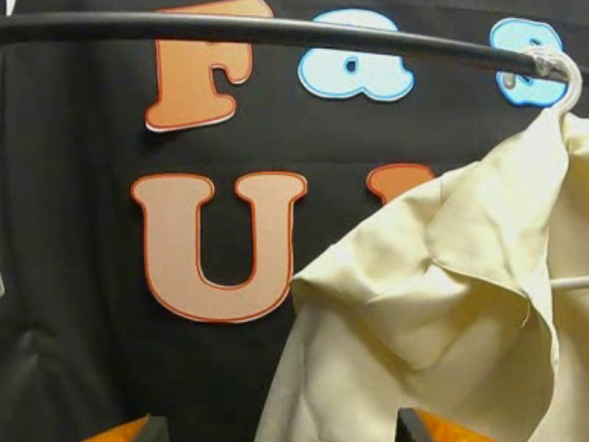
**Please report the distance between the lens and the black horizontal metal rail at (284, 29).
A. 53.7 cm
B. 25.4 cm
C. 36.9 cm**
B.

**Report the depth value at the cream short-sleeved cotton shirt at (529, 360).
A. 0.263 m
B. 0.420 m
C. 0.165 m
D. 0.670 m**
A.

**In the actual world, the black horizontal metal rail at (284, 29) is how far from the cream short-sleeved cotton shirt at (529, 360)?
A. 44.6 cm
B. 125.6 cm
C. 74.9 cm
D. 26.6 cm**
D.

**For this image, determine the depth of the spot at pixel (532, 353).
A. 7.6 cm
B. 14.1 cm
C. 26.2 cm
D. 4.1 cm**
C.

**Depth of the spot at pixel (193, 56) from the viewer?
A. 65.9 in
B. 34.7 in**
B.

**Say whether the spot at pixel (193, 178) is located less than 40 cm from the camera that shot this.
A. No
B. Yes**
A.

